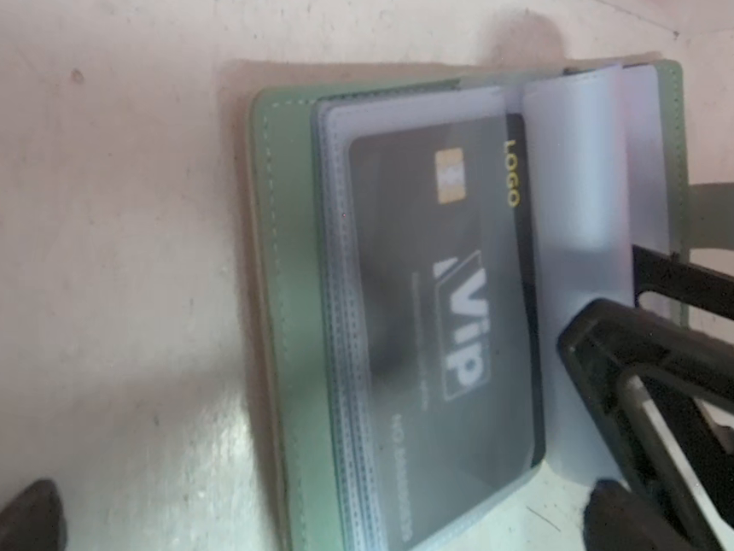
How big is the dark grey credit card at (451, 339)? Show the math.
Real size ≈ 9.2 cm
Opposite edges: (434, 127), (465, 514)
Size in the image = √((465 − 434)² + (514 − 127)²) = 388 px
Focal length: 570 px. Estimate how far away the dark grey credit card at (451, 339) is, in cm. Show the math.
Depth = focal length × real size / size in the image = 570 × 9.2 / 388 = 13.5 cm
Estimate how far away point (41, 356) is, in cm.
9.6
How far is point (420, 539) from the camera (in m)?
0.138
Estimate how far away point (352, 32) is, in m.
0.124
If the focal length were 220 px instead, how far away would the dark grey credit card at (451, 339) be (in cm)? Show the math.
Depth = focal length × real size / size in the image = 220 × 9.2 / 388 = 5.2 cm
